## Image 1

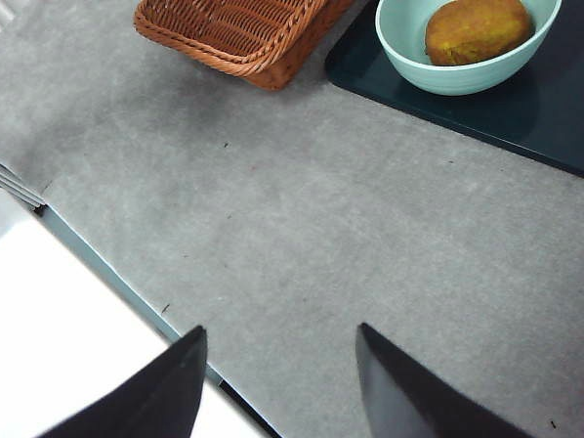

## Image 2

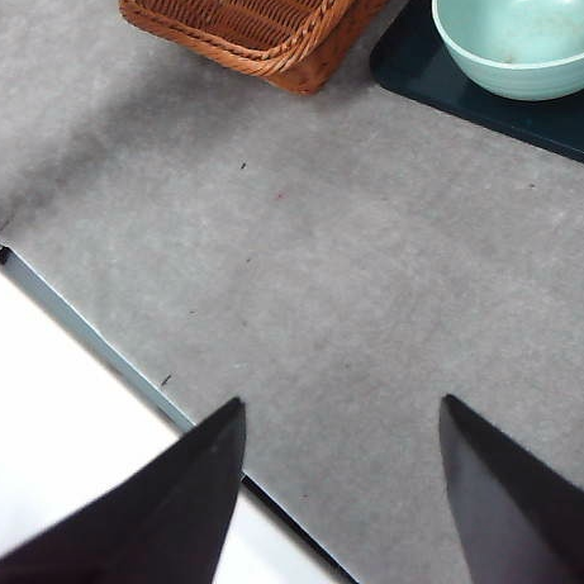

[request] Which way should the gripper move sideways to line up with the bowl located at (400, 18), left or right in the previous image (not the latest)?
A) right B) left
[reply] A
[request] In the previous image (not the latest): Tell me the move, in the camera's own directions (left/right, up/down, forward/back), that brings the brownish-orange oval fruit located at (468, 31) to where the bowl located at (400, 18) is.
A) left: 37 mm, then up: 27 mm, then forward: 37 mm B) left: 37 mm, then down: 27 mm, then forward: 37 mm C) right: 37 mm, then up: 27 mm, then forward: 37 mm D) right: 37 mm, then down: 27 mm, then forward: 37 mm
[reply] A
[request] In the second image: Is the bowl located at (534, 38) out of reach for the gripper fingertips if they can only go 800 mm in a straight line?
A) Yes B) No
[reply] B
